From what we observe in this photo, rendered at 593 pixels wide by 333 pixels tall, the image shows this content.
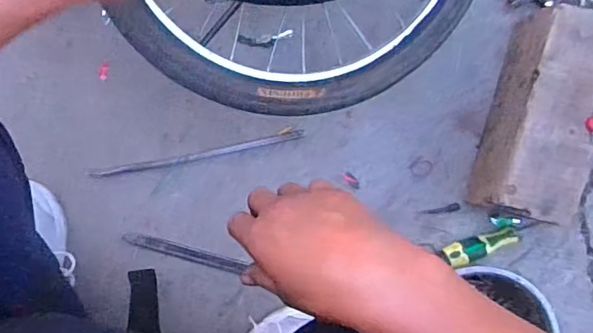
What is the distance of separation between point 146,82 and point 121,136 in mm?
84

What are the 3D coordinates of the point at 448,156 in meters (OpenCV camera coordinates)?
(0.196, -0.015, 0.748)

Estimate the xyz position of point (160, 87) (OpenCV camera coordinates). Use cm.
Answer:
(-19.4, -11.1, 68.8)

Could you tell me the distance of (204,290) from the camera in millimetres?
707

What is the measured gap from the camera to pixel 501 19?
2.410 feet

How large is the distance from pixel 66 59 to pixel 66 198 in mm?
198

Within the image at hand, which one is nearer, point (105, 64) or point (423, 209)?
point (105, 64)

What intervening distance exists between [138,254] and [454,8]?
49.6cm

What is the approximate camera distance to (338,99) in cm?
58.0

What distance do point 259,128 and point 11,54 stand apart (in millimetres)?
361

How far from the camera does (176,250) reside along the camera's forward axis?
69.0 cm

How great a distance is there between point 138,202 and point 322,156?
26.2 centimetres

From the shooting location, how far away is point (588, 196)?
78.1 cm

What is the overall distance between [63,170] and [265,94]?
0.316m

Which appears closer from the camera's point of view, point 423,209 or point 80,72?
point 80,72

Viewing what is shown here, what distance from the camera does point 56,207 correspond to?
648 mm

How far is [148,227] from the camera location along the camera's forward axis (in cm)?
67.8

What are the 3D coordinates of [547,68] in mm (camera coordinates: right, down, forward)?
(280, -115, 658)

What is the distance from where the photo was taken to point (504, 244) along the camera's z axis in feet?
2.462

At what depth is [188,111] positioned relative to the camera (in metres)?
0.688
